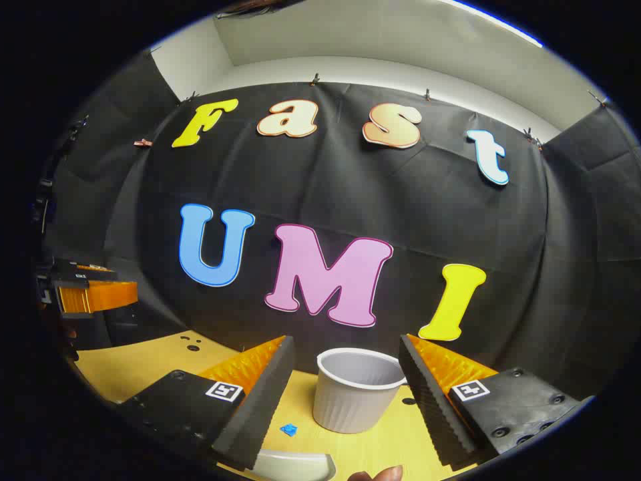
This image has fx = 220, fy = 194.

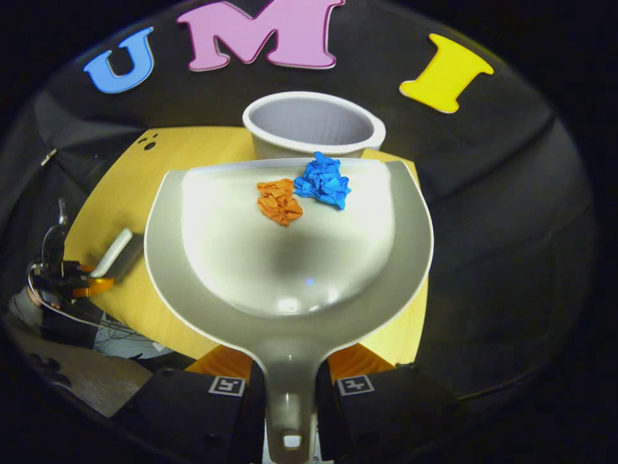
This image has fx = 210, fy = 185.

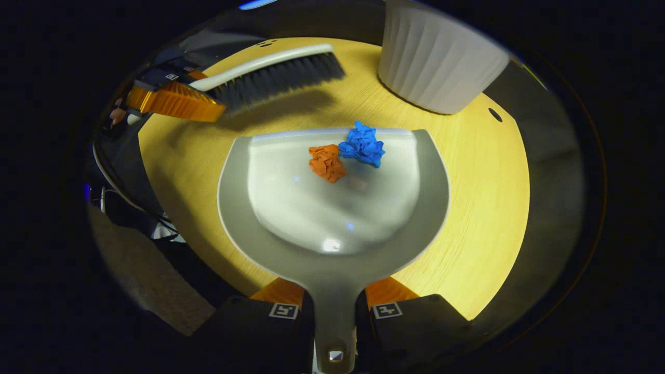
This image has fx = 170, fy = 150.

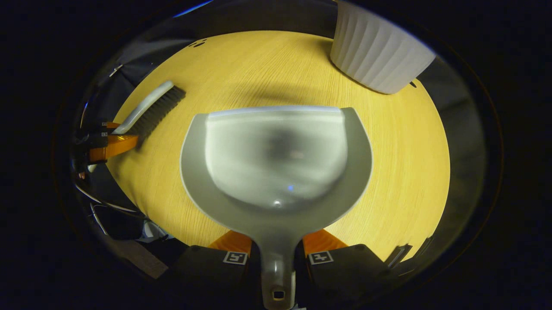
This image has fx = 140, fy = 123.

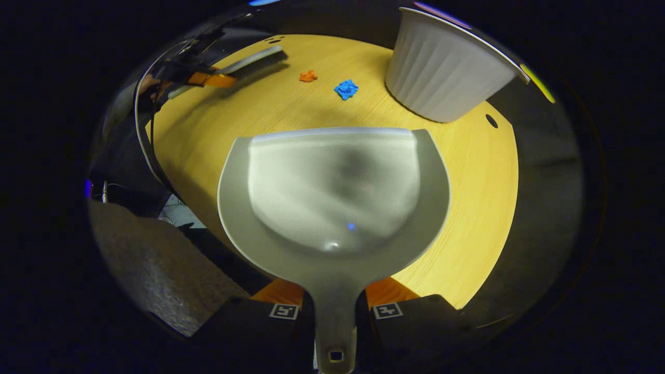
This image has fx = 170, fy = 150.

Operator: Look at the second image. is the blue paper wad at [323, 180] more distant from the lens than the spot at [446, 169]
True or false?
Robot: False.
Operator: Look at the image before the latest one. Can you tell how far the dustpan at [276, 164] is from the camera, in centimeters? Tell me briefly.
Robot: 15.6 centimetres.
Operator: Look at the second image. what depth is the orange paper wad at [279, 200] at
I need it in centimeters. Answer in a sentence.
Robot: The orange paper wad at [279, 200] sits about 16.6 centimetres away.
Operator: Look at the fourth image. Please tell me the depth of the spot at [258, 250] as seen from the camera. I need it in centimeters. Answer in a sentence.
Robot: I'd say 7.9 centimetres.
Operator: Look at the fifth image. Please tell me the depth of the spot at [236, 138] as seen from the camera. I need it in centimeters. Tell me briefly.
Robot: Looks like 15.2 centimetres.
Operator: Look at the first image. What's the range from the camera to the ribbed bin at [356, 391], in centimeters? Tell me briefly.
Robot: 31.4 centimetres or so.
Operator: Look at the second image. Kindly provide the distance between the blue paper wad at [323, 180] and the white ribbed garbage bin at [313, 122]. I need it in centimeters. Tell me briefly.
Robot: About 34.7 centimetres, straight-line.
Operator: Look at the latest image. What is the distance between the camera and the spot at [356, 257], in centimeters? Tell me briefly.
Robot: Roughly 13.1 centimetres.
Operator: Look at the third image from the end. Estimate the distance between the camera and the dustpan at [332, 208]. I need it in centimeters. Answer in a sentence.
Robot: The camera is 15.4 centimetres from the dustpan at [332, 208].
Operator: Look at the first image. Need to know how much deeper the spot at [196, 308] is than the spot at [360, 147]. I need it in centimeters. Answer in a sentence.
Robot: It's 11.2 centimetres farther away.
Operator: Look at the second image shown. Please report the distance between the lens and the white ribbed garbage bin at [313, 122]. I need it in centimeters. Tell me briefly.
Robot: Maybe 41.7 centimetres.
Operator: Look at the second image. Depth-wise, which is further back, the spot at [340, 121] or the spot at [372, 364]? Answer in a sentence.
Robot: The spot at [340, 121] lies farther out.
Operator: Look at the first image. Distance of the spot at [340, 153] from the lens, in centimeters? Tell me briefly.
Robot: 65.0 centimetres.
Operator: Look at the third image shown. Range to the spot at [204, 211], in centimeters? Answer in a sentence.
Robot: It's roughly 17.0 centimetres from the lens.
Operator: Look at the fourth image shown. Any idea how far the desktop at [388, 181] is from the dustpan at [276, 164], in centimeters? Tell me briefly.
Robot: Straight line: 17.5 centimetres.
